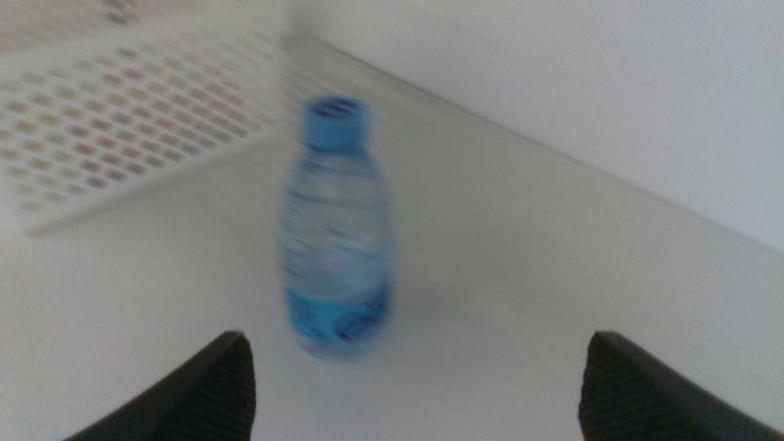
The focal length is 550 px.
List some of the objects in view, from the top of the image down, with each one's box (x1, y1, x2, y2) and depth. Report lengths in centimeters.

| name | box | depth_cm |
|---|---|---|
| white plastic basket | [0, 0, 281, 233] | 40.2 |
| blue plastic bottle | [278, 97, 393, 359] | 27.4 |

